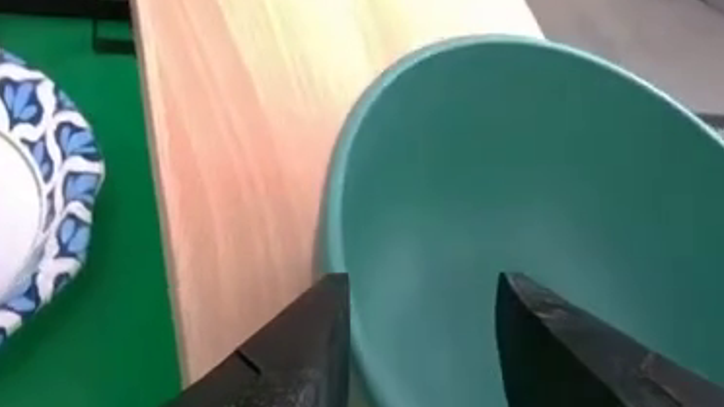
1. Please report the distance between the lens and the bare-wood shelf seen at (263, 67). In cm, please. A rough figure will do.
22
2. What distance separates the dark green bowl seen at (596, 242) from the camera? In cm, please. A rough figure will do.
20
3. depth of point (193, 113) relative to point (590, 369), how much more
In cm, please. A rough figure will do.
13
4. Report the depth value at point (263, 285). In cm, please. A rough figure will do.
18
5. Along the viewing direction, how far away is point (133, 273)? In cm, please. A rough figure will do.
32
